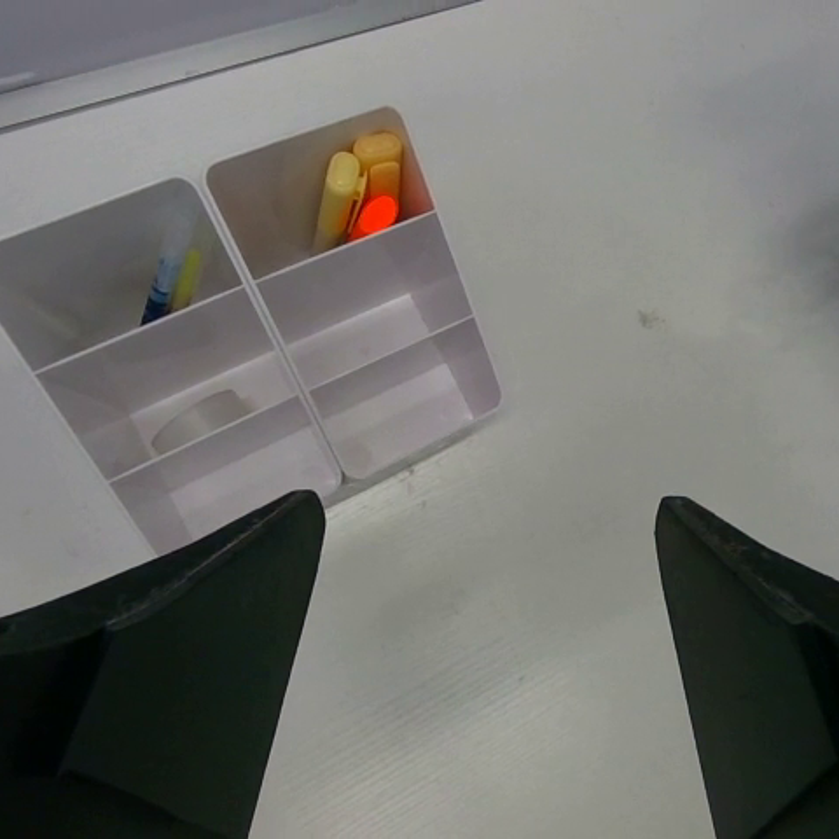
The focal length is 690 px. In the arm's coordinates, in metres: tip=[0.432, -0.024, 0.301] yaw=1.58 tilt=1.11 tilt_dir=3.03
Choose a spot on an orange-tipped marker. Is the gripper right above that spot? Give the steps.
Orange-tipped marker: pixel (378, 214)
Going straight down, the gripper lands at: (398, 552)
Error right in the picture ~ -0.024 m
Error up in the picture ~ 0.158 m
Picture right, in the arm's axes = (cos(yaw), sin(yaw)) = (cos(1.58), sin(1.58)) = (-0.009, 1.000)
Picture up, in the arm's axes = (-sin(yaw), cos(yaw)) = (-1.000, -0.009)
Move = error right * picture right + error up * picture up = -0.024 * (-0.009, 1.000) + 0.158 * (-1.000, -0.009) = (-0.158, -0.025) m
Target = tip + move = (0.432, -0.024) + (-0.158, -0.025) = (0.274, -0.049) m
Distance to move = sqrt((-0.158)**2 + (-0.025)**2) = 0.160 m
Lined up (within 0.02 m)? 0.160 >= 0.02, so no
